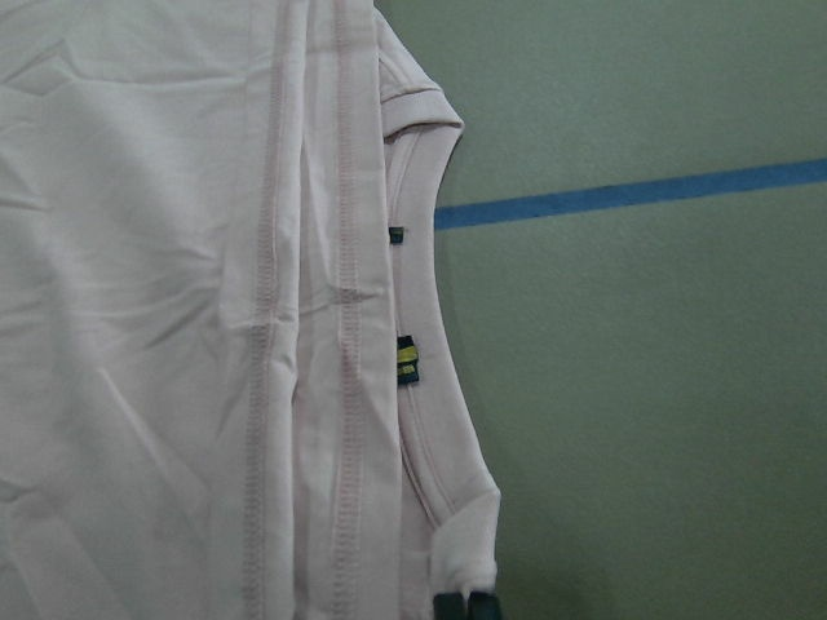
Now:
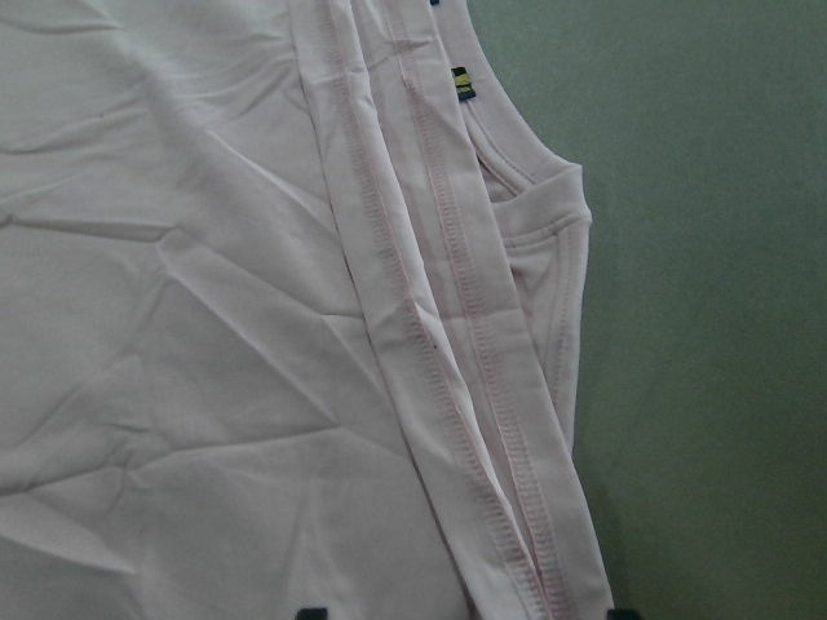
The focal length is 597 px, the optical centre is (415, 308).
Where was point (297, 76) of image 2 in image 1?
[218, 311]
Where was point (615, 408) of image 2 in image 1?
out of view
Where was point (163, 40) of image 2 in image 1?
[82, 232]
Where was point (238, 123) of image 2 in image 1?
[135, 360]
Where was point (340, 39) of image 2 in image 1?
[277, 272]
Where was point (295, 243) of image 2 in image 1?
[158, 546]
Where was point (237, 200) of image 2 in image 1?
[106, 468]
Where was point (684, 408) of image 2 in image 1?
out of view
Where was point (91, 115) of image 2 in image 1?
out of view
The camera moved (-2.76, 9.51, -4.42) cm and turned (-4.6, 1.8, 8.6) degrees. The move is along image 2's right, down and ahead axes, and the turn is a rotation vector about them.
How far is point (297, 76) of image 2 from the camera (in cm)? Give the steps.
In image 1: (218, 311)
Lens distortion: small
Corrected for the turn = (218, 311) rotated by (4.6, -1.8, -8.6) degrees = (196, 294)
Disparity in y = 294 - 76 = 218 px
Pixels from centre = 294 - 308 = -14 px
Depth = (focal length * move down - pixels from centre * move ahead) / disparity = (597 * 9.51 - (-14) * (-4.42)) / 218 = (5677.47 - 61.88) / 218 = 5615.59 / 218 = 25.8 cm
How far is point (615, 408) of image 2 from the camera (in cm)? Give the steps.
In image 1: out of view, so can't triangulate
Estimated depth ~ 20.0 cm
